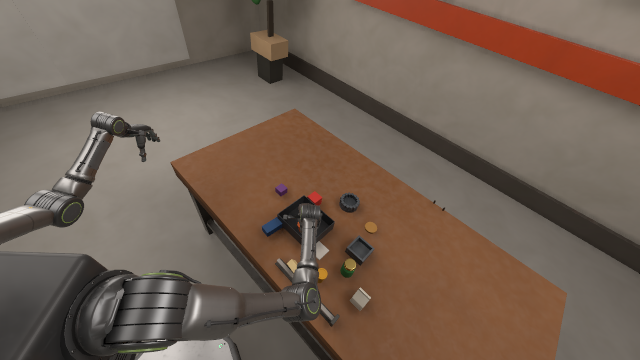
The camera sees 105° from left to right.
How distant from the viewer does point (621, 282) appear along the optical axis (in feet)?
7.23

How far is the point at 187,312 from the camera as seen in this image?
42.5cm

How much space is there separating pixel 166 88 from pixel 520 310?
4164 mm

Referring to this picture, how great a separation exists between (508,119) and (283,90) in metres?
2.83

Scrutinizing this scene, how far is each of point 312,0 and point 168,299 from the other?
396.5 centimetres

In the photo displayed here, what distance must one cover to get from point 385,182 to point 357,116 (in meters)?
2.11

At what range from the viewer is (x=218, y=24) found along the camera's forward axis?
12.532 feet

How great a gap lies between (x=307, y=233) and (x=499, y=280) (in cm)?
103.7

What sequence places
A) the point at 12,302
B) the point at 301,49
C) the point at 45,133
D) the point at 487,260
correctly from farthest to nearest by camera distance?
the point at 301,49 → the point at 45,133 → the point at 487,260 → the point at 12,302

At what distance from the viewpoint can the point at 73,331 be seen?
1.173 ft

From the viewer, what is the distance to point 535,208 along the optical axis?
2.63 m

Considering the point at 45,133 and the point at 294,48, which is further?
the point at 294,48

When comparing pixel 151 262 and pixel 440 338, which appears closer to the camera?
pixel 440 338

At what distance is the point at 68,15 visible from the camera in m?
2.64

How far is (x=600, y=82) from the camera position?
1.89m

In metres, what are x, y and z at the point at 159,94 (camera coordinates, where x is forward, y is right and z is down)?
(3.228, -2.108, -1.123)

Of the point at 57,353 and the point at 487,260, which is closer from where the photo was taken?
the point at 57,353

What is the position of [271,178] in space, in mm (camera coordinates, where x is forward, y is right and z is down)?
(1476, -291, -9)

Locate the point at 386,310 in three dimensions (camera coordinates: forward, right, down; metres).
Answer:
(1.059, 0.287, 0.563)

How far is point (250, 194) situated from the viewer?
1378 mm

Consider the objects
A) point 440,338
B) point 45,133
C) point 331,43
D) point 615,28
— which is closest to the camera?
point 440,338

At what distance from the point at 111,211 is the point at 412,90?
3.31 meters

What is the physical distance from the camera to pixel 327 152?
5.565ft
